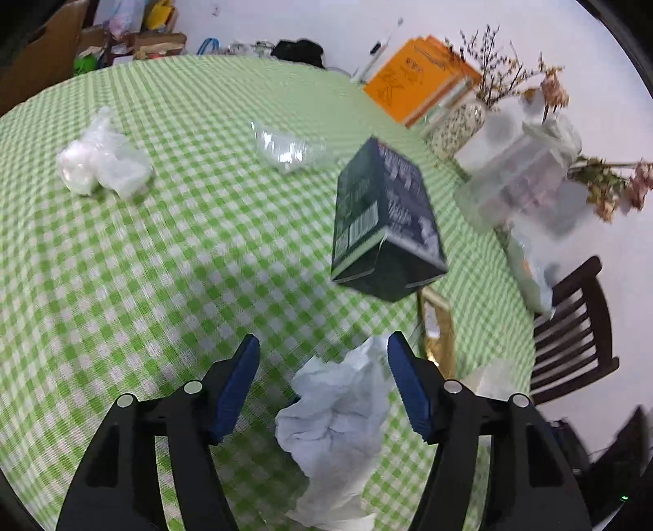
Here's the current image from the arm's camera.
point column 394, row 400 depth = 141 millimeters
the green checked tablecloth @ column 163, row 253 camera range = 111 millimeters
line length point column 303, row 311 to point column 216, row 431 = 89 millimeters
camera-to-dark box distance = 130 millimeters
